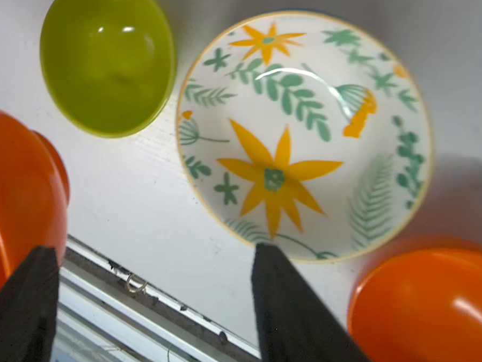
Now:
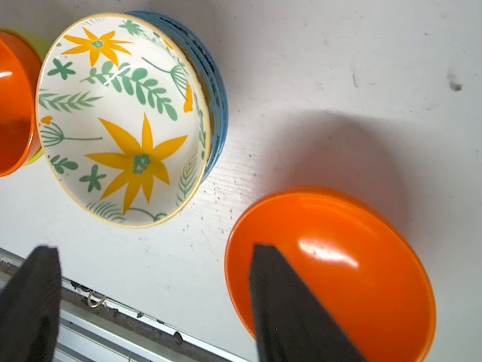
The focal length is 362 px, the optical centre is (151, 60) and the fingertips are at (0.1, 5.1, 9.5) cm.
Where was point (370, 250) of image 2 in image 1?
out of view
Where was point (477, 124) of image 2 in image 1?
out of view
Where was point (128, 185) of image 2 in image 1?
[265, 203]
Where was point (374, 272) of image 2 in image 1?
out of view
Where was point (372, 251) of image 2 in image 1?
out of view
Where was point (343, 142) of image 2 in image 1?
out of view
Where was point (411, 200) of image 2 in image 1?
out of view
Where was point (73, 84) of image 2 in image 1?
[218, 77]
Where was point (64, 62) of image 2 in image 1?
[225, 53]
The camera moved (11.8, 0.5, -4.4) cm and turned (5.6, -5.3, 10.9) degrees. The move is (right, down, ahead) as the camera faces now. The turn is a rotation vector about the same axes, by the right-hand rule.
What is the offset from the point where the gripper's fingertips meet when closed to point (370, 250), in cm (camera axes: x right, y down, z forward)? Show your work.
In image 1: out of view, so can't triangulate
Estimated depth: about 22.2 cm
Right of the camera: about 13.4 cm
Down from the camera: about 10.9 cm
From the fingertips = (right, down, depth) - fingertips = (13.4, 10.9, 22.2) - (0.1, 5.1, 9.5) = (13.3, 5.8, 12.7) cm
If I closed now, would that point be between the fingertips? no
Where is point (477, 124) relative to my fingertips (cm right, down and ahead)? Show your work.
In image 1: out of view, so can't triangulate
Estimated depth: about 21.6 cm
Right of the camera: about 19.5 cm
Down from the camera: about 3.6 cm
From the fingertips = (right, down, depth) - fingertips = (19.5, 3.6, 21.6) - (0.1, 5.1, 9.5) = (19.4, -1.5, 12.1) cm
If I closed now, would that point be between the fingertips? no
